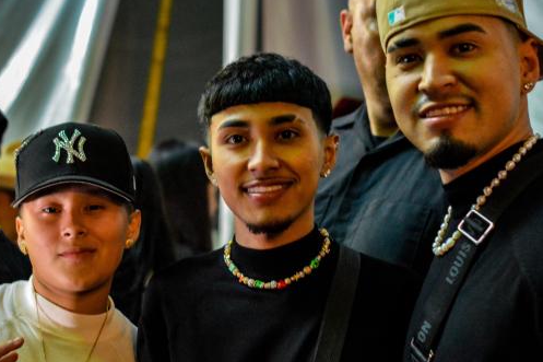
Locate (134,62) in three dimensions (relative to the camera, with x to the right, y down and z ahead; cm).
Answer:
(-53, -46, 302)

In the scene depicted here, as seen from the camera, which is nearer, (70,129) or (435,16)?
(435,16)

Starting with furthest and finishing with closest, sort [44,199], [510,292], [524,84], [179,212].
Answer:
[179,212]
[44,199]
[524,84]
[510,292]

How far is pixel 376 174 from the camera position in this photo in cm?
175

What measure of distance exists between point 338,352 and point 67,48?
6.55ft

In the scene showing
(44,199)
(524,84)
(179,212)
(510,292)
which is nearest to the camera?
(510,292)

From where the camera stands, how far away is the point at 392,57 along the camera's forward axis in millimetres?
1212

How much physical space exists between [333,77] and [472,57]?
61.4 inches

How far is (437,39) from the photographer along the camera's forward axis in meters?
1.15

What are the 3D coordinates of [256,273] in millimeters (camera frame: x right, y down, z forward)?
(-26, 156, 1317)

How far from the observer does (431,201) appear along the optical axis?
155 cm

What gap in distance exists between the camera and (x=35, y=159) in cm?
145

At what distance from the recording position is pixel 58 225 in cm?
140

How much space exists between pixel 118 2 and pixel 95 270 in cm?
181

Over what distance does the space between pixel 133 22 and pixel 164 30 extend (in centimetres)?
12

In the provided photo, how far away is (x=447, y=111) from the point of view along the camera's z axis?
1136 millimetres

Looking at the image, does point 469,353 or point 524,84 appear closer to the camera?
point 469,353

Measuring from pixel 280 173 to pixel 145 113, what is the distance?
6.01 ft

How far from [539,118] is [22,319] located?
1305 mm

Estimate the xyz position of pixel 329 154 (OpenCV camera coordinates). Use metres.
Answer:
(0.11, -0.05, 1.43)

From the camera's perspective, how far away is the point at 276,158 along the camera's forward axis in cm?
129

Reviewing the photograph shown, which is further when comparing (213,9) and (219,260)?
(213,9)

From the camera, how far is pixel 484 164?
3.76 ft
